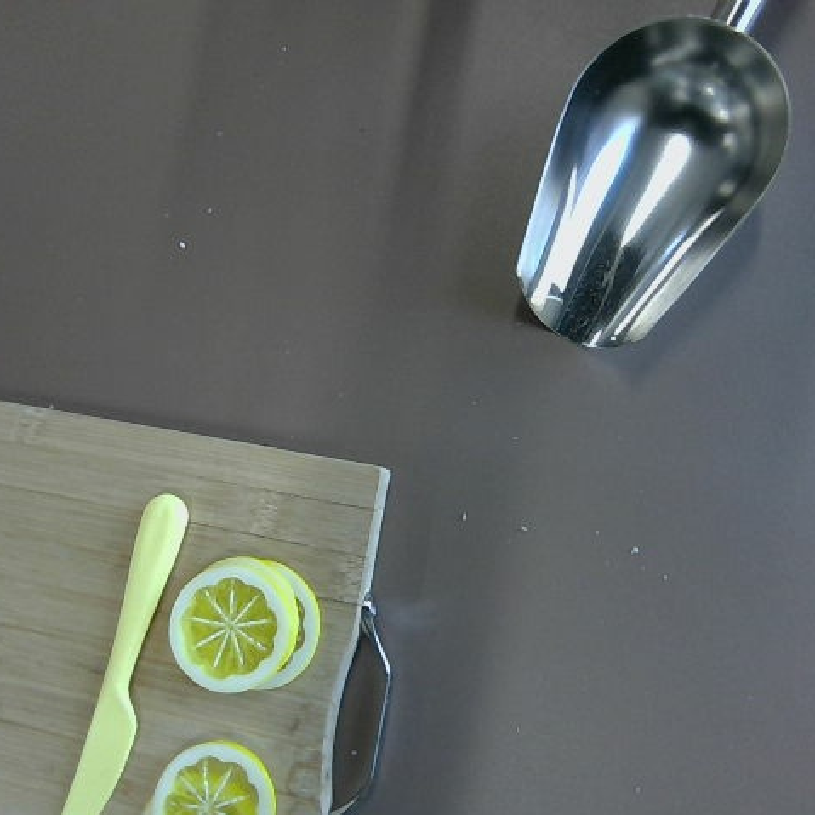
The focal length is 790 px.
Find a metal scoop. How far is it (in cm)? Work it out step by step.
Location: (672, 128)
Edge pixels: (567, 105), (740, 221)
Size in the image = sqrt((740 - 567)**2 + (221 - 105)**2) = 208 px
Real size ~ 9.3 cm
Distance from the camera = focal length * real size / size in the image = 790 * 9.3 / 208 = 35.3 cm
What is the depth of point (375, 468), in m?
0.374
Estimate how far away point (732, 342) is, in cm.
37.1
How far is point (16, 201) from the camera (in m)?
0.436
